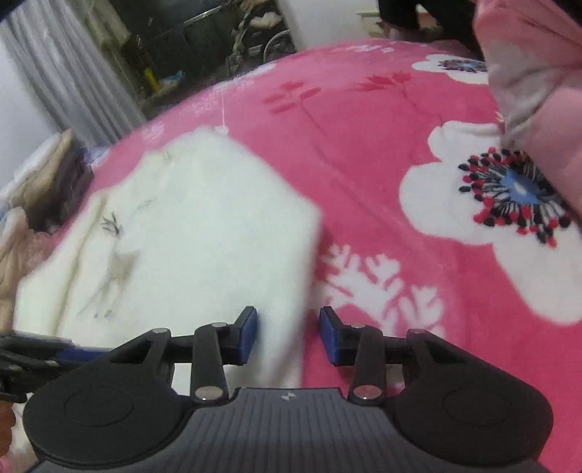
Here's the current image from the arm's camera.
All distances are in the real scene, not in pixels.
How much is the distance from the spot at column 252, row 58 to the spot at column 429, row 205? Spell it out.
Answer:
Two hundred fourteen centimetres
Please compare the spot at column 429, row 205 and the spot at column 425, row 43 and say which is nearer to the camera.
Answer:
The spot at column 429, row 205
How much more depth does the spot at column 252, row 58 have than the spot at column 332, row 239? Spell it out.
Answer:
One hundred fifty-two centimetres
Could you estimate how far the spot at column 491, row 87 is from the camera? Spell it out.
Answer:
Sixteen centimetres
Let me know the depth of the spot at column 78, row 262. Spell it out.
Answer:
Twenty-nine centimetres
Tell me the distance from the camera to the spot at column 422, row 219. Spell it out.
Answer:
Eighteen centimetres
